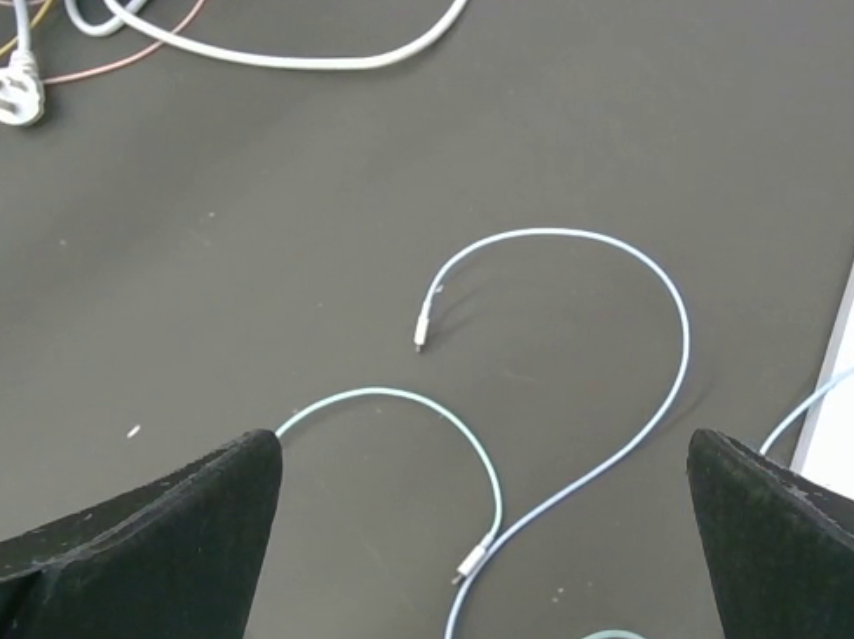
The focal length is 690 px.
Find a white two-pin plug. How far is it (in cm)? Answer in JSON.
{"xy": [9, 89], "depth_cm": 43.6}
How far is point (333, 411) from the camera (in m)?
0.37
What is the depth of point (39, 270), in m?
0.41
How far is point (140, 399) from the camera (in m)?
0.38
